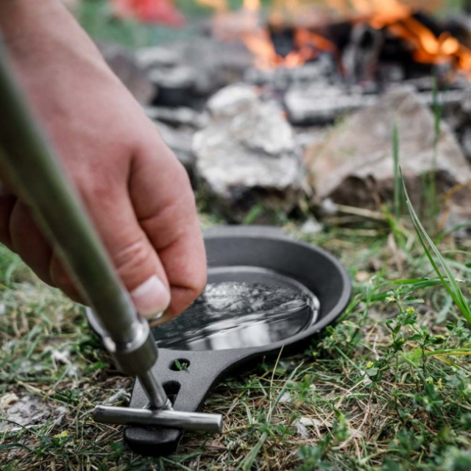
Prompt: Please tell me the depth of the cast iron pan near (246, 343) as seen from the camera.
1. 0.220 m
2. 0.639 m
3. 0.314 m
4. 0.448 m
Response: 4

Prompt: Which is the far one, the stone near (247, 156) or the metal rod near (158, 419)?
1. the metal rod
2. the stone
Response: 2

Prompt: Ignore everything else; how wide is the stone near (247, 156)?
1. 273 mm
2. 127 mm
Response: 2

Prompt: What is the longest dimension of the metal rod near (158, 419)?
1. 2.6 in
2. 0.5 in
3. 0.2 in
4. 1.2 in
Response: 1

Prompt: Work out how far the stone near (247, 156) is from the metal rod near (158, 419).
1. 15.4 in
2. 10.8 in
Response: 1

